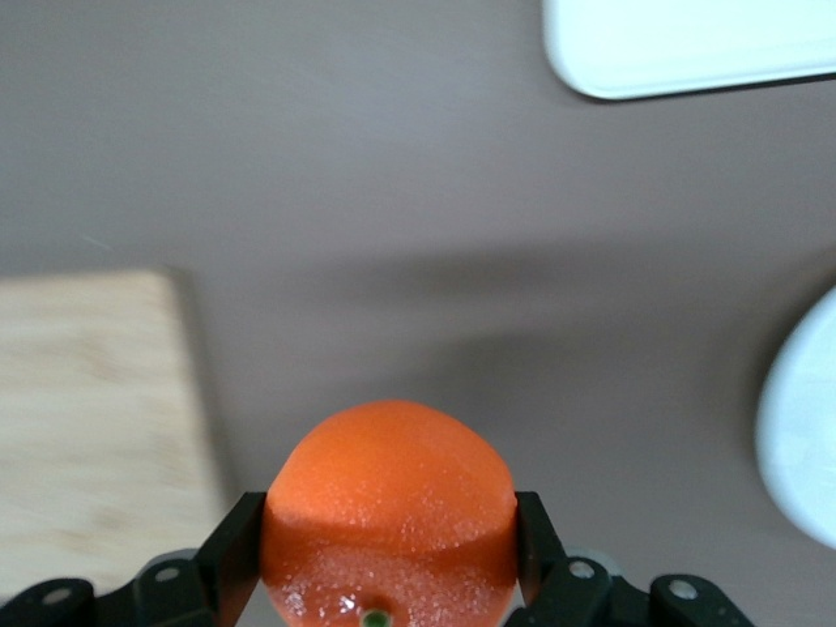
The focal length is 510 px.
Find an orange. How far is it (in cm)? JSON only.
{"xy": [389, 528], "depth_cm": 12.4}
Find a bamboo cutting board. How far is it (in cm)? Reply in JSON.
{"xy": [109, 470], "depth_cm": 35.3}
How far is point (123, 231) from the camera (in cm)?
32.0
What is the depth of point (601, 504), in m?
0.365
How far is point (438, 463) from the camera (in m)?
0.135
